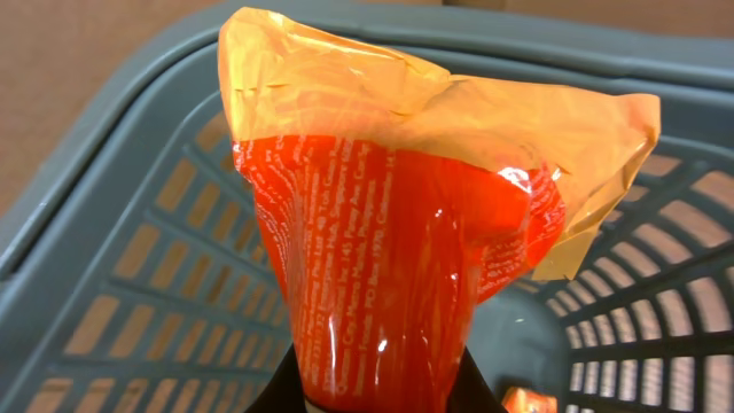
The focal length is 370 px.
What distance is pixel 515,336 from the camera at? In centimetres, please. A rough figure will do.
~32 cm.
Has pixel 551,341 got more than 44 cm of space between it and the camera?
No.
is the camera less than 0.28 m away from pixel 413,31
Yes.
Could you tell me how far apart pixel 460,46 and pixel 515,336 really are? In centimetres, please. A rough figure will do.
~27 cm.
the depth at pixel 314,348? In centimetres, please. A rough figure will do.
~6 cm.
